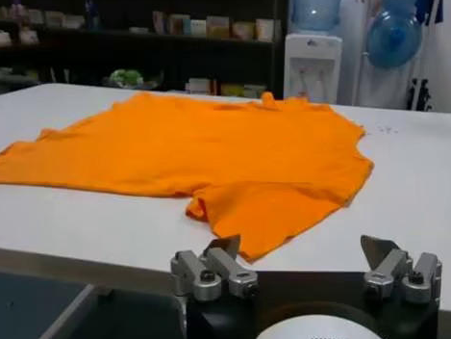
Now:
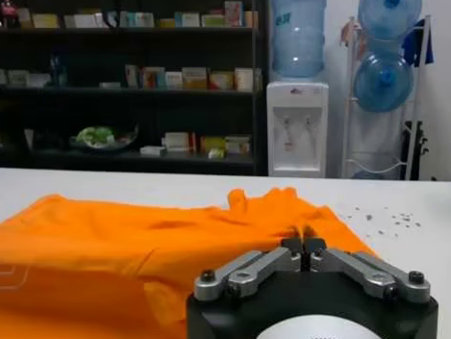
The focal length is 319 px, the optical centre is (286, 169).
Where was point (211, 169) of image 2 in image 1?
hidden
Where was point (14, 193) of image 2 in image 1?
[97, 100]
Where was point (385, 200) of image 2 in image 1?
[375, 119]
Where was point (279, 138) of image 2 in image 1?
[294, 87]
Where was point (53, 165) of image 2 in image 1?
hidden
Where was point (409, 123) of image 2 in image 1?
[414, 80]
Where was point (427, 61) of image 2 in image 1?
[437, 20]
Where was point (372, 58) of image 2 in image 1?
[385, 14]
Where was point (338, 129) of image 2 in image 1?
[349, 83]
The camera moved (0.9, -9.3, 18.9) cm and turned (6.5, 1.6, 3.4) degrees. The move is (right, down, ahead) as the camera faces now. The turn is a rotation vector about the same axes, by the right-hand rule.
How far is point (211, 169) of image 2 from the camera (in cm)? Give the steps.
Match in image 1: hidden, so can't triangulate
Estimated depth ≈ 199.7 cm
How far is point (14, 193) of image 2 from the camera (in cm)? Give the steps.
Match in image 1: (97, 100)
Lens distortion: small
Corrected for the turn = (97, 100) rotated by (-6.5, -1.6, -3.4) degrees = (85, 148)
Shift in x = 85 − 14 = 71 px
Pixels from centre = 85 − 286 = -201 px
Depth = (focal length × move right − pixels from centre × move ahead) / shift = (319 × 0.9 − (-201) × 18.9) / 71 = (287.1 − (-3798.9)) / 71 = 4086 / 71 = 57.5 cm
